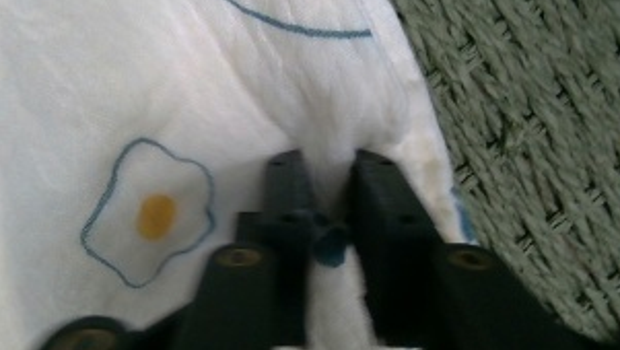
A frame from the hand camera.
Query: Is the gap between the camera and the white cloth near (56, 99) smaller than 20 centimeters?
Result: yes
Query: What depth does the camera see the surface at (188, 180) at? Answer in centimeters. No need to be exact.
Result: 9 centimeters
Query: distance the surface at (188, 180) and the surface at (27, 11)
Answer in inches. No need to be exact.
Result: 2 inches
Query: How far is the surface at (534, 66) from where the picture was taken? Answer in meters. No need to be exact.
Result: 0.11 meters
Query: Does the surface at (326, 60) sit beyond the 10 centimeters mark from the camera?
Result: no
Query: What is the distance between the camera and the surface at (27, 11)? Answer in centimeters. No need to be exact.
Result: 9 centimeters
